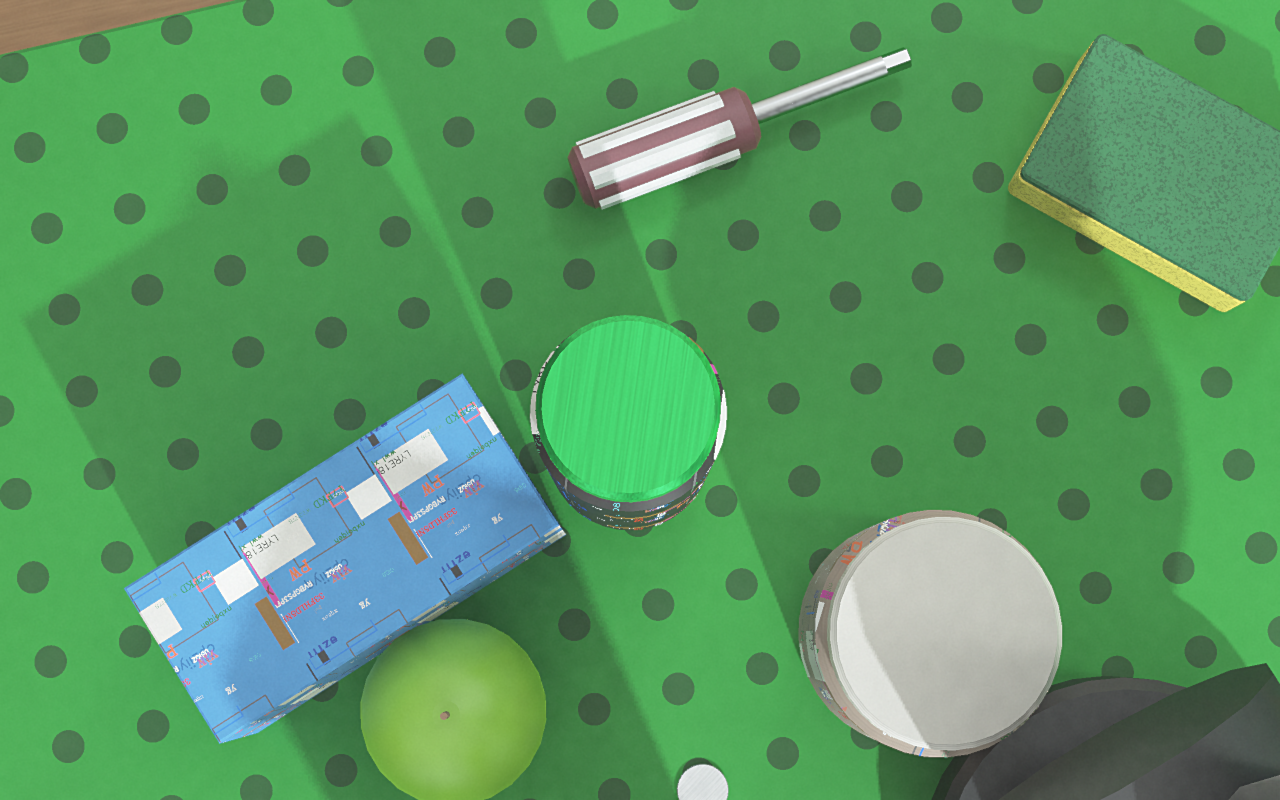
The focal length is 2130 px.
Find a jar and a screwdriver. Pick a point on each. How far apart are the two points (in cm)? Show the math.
Jar: at (931, 633), depth ≈ 68.4 cm
Screwdriver: at (700, 134), depth ≈ 77.5 cm
Offset in the image plane ≈ 18.6 cm
Depth offset = 77.5 − 68.4 = 9.1 cm
Total distance = √(offset in the image plane² + depth offset²) = √(18.6² + 9.1²) = 20.7 cm
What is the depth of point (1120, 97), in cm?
77.0
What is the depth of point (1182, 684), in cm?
78.0
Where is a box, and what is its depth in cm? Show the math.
Position in the image: (344, 562)
Opposite edges: (175, 670), (514, 454)
Span in pixels = √((514 − 175)² + (670 − 454)²) = 402 px
Real span ≈ 13.3 cm
Depth = focal length × real span ÷ span in pixels = 2130 × 13.3 ÷ 402 = 70.5 cm
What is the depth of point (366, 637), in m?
0.708
